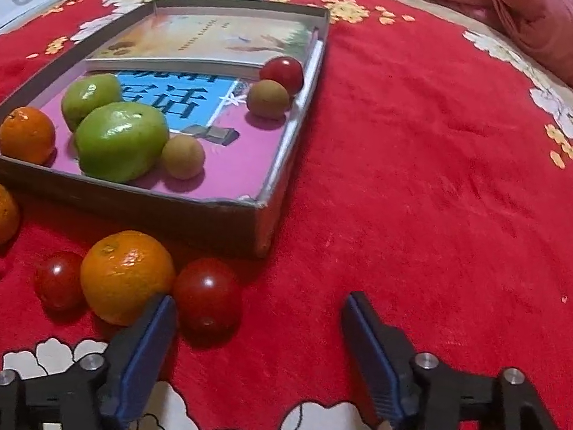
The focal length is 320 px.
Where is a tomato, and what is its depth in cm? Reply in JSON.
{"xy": [207, 300], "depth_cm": 11.5}
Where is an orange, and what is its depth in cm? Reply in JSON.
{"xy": [125, 276], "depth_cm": 11.5}
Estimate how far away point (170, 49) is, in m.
0.26
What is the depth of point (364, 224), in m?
0.15
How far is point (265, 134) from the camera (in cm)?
19.7
